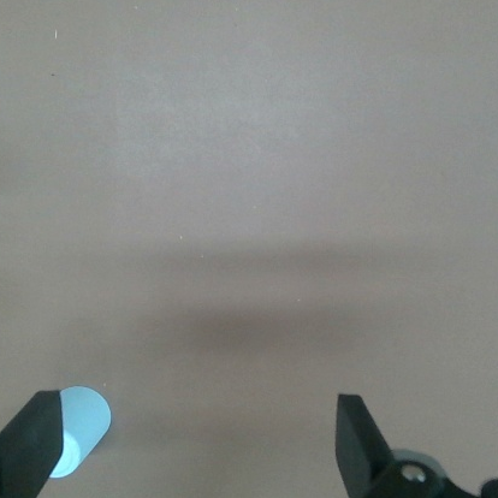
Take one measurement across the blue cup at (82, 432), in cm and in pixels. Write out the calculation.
Real size ≈ 9.1 cm
Edges: (79, 465), (88, 388)
Apparent size = √((88 − 79)² + (465 − 388)²) = 78 px
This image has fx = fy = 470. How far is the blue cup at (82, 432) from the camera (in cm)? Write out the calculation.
Depth = focal length × real size / apparent size = 470 × 9.1 / 78 = 54.8 cm
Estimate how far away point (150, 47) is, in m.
0.51
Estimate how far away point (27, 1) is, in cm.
50.4
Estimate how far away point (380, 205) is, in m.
0.53
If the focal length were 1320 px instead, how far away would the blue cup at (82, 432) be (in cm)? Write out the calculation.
Depth = focal length × real size / apparent size = 1320 × 9.1 / 78 = 154.0 cm
